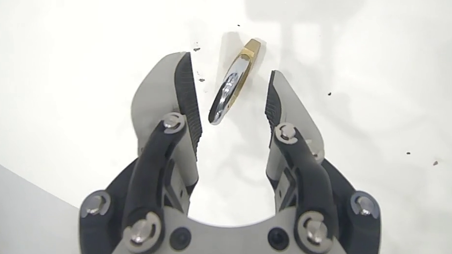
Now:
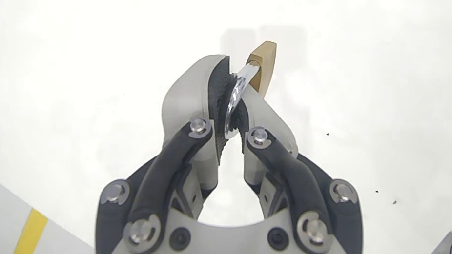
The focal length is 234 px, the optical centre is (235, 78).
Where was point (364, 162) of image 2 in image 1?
[389, 121]
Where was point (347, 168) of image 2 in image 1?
[366, 131]
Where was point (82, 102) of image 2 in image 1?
[73, 105]
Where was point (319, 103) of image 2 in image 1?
[314, 58]
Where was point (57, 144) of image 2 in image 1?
[68, 148]
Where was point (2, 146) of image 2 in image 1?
[29, 156]
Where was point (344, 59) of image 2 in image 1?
out of view
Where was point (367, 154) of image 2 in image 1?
[391, 110]
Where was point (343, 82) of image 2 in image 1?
[341, 25]
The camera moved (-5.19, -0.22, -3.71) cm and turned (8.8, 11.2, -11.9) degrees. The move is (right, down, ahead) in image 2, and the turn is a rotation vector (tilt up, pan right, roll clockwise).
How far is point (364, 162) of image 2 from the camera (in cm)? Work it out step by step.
Match in image 1: (389, 121)
Lens distortion: small
Without the rotation = (389, 121) rotated by (-8.8, -11.2, 11.9) degrees = (321, 178)
Shift in x = 321 - 364 = -43 px
Pixels from centre = 321 - 235 = 86 px
Depth = (focal length * move right - pixels from centre * move ahead) / shift = (234 * (-5.19) - 86 * (-3.71)) / (-43) = (-1214.46 - (-319.06)) / (-43) = -895.4 / (-43) = 20.8 cm
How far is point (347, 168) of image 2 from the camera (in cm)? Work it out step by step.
Match in image 1: (366, 131)
Lens distortion: small
Without the rotation = (366, 131) rotated by (-8.8, -11.2, 11.9) degrees = (300, 185)
Shift in x = 300 - 347 = -47 px
Pixels from centre = 300 - 235 = 65 px
Depth = (focal length * move right - pixels from centre * move ahead) / shift = (234 * (-5.19) - 65 * (-3.71)) / (-47) = (-1214.46 - (-241.15)) / (-47) = -973.31 / (-47) = 20.7 cm
